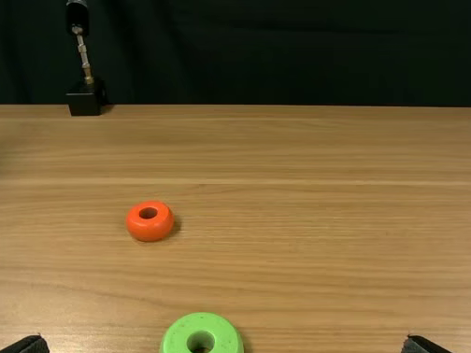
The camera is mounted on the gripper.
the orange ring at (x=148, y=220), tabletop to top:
2 cm
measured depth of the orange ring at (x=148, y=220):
32 cm
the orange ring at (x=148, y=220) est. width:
4 cm
